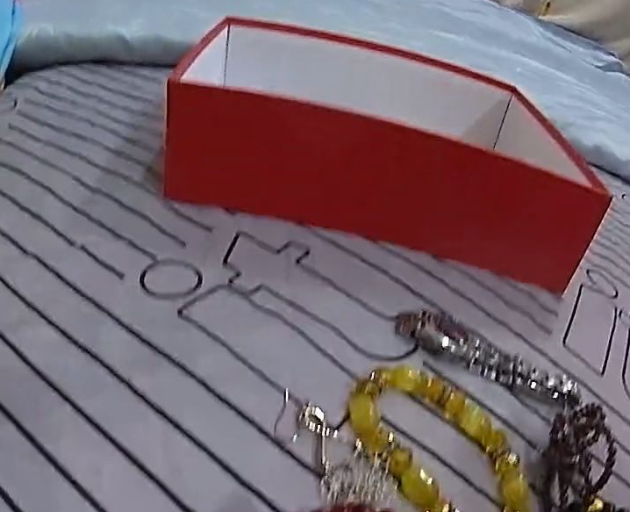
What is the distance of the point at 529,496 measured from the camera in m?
0.176

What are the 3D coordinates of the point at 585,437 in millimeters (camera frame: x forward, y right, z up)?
(198, 118, -66)

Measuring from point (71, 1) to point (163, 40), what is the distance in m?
0.169

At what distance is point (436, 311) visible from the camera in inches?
9.66

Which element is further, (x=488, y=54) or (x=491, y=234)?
(x=488, y=54)

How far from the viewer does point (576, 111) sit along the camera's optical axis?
579 mm

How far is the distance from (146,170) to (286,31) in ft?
0.580

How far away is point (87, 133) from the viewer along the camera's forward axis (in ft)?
1.032

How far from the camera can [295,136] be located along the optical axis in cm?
24.7

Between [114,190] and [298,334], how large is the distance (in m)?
0.128

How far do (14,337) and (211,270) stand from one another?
0.290ft

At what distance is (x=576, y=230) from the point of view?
0.869 feet

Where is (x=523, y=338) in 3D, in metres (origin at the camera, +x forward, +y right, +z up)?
(0.248, 0.103, -0.034)

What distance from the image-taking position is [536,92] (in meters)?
0.573

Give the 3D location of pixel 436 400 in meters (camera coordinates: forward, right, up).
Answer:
(0.201, 0.048, -0.053)

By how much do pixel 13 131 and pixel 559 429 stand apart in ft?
1.133

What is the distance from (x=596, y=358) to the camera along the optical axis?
0.254m

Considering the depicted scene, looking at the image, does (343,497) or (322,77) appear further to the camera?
(322,77)

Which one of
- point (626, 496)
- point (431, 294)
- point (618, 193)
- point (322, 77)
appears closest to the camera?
point (626, 496)

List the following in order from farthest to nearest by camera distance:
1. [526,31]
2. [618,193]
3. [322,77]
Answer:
[526,31] → [618,193] → [322,77]

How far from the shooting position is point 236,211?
0.273 m

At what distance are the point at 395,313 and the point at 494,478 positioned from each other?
0.277ft
